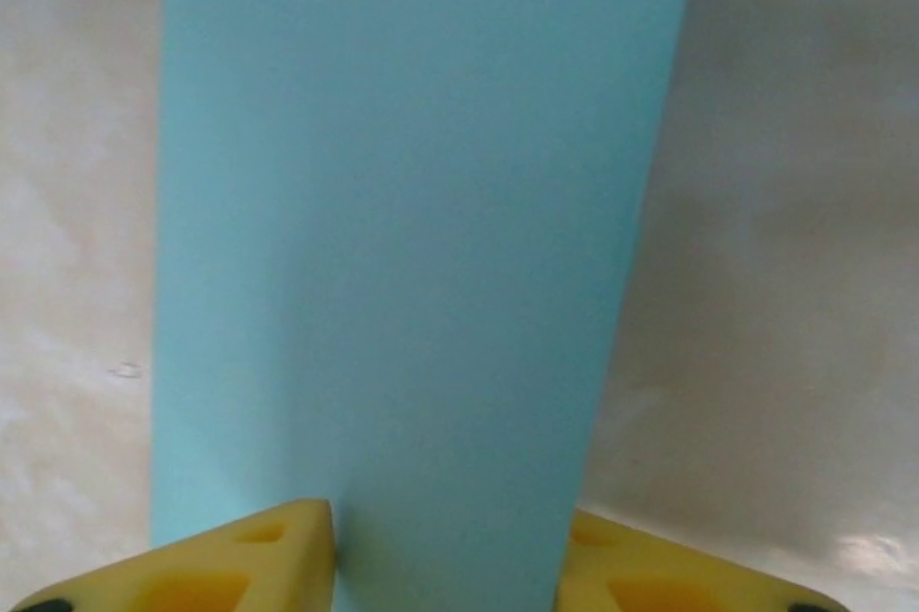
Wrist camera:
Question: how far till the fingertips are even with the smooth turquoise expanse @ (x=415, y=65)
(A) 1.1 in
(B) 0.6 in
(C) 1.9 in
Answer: (A)

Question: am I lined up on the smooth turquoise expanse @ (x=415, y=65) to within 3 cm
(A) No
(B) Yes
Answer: (A)

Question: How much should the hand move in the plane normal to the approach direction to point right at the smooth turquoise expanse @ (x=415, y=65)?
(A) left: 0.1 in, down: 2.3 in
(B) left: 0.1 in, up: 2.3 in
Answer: (B)

